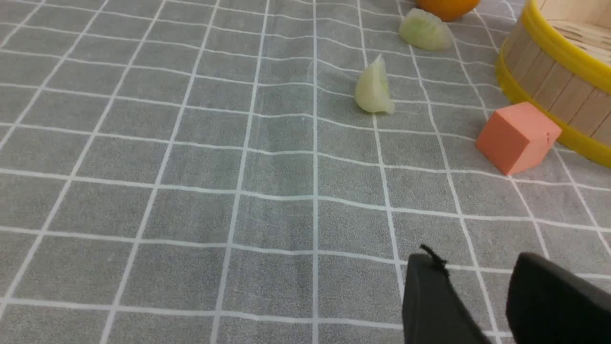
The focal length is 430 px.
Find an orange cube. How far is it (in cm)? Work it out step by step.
Pixel: (518, 135)
Opposite edges: (494, 165), (539, 111)
Size in pixels = √((539 − 494)² + (165 − 111)²) = 70 px
Real size ≈ 4.9 cm
Distance = focal length × real size ÷ size in pixels = 430 × 4.9 ÷ 70 = 30.1 cm
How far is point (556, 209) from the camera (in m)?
0.30
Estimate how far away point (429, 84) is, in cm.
38.7
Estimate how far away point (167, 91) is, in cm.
32.4
